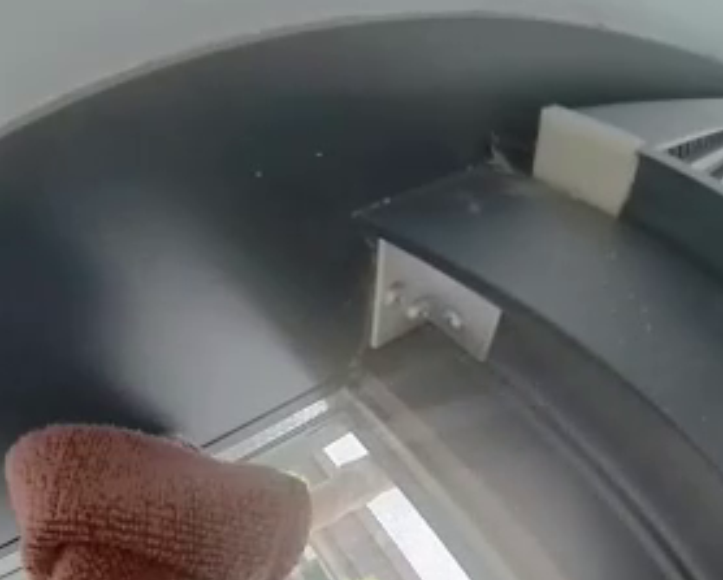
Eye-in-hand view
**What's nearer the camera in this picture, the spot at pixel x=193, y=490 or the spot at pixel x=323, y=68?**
The spot at pixel x=193, y=490

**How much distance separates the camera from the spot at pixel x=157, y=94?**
Approximately 0.070 metres

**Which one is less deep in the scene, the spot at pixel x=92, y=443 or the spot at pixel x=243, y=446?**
The spot at pixel x=92, y=443

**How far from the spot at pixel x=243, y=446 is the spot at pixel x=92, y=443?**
Approximately 0.089 metres

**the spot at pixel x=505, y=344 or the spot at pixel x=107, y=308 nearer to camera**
The spot at pixel x=107, y=308

